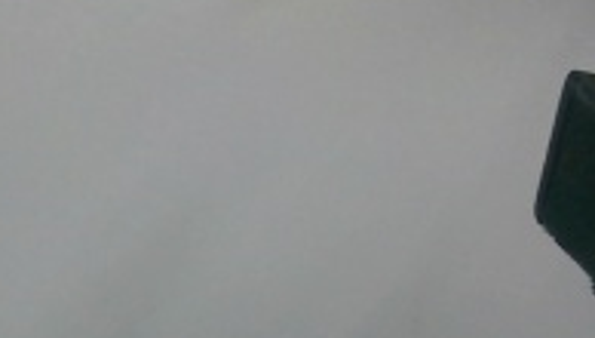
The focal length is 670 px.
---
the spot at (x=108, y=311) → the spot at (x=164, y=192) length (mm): 48
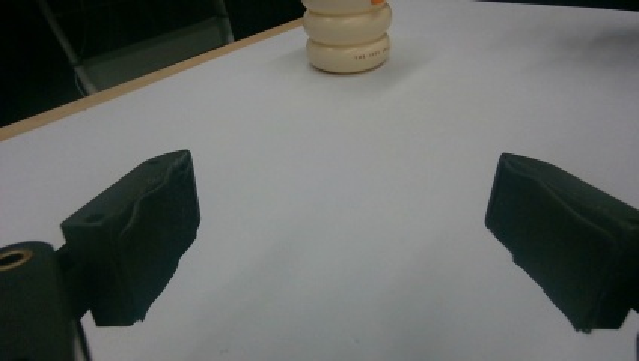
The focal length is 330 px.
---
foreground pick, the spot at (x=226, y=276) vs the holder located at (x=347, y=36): spot at (x=226, y=276)
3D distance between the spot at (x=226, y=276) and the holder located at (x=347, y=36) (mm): 281
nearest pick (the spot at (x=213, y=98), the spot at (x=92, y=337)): spot at (x=92, y=337)
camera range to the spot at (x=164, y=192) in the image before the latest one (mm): 229
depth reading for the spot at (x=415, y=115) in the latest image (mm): 307
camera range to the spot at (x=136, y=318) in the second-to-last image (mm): 196
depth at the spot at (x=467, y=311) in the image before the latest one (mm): 194
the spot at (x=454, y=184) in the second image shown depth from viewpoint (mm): 229
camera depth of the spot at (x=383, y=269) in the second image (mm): 181
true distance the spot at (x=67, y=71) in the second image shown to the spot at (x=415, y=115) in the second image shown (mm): 1701
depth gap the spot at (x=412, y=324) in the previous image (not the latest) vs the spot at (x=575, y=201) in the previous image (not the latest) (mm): 99
